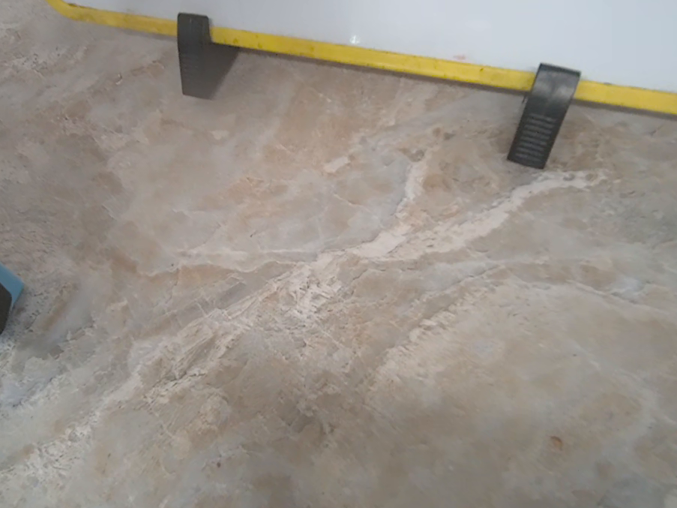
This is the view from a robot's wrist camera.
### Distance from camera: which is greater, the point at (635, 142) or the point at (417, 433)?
the point at (635, 142)

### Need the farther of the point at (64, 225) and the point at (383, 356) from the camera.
the point at (64, 225)

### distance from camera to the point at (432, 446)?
about 151 mm

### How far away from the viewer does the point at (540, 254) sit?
about 178 mm

